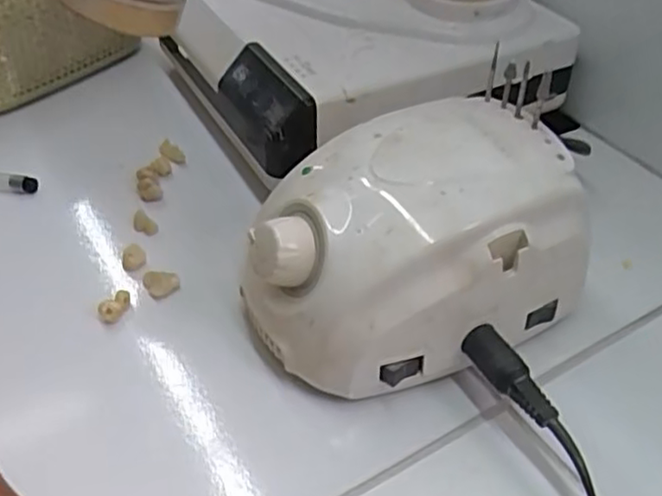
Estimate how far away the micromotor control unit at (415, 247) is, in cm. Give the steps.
Edges: (248, 247), (589, 247)
Real span ~ 15.0 cm
Apparent span = 589 - 248 = 341 px
Focal length ~ 670 px
Depth = focal length * real span / apparent span = 670 * 15.0 / 341 = 29.5 cm
